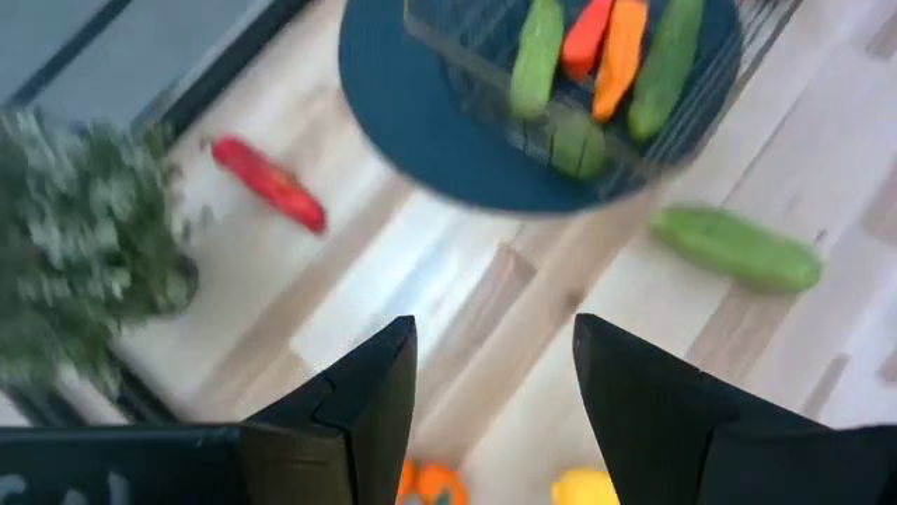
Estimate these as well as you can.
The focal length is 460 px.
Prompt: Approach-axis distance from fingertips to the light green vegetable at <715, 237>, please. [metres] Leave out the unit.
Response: 0.234

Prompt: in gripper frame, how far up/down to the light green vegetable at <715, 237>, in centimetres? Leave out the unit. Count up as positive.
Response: -4.8

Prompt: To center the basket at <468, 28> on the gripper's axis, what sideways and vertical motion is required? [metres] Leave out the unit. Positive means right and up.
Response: (+0.004, +0.116)

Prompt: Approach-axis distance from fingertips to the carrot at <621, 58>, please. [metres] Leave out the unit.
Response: 0.338

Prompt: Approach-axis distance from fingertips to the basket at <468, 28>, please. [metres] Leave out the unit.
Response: 0.404

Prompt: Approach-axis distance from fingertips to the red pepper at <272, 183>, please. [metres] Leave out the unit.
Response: 0.297

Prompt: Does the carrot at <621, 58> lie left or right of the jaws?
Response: right

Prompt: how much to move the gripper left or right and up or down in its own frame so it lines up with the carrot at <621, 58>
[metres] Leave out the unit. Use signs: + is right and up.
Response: (+0.137, +0.085)

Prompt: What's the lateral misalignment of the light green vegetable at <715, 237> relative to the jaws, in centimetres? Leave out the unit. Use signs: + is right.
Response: +19.0

